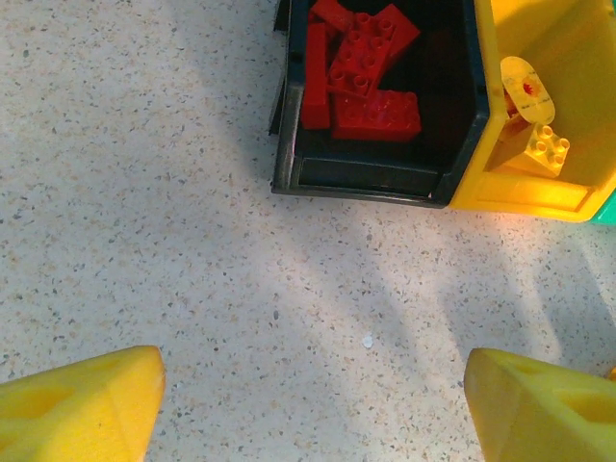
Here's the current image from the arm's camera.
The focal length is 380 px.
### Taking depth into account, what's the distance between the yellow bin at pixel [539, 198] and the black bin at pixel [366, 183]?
13.0 cm

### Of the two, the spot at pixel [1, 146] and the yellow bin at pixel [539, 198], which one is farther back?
The yellow bin at pixel [539, 198]

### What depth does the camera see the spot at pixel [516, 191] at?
25.6 cm

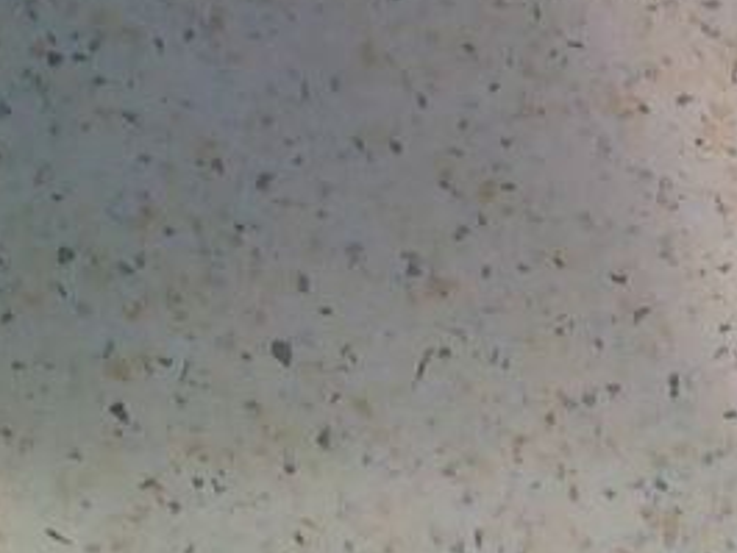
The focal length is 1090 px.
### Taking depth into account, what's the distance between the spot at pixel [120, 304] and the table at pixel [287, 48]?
5.2 cm

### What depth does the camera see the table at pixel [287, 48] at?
18.5 cm

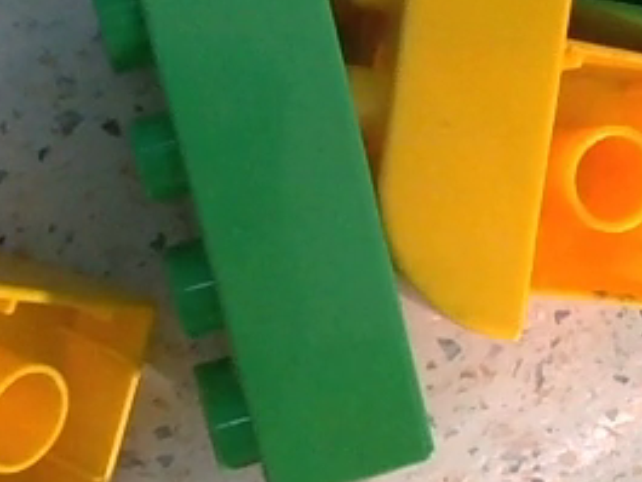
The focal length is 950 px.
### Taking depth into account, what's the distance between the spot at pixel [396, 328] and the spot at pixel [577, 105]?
3.8 cm

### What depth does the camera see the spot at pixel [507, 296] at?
10.6 cm

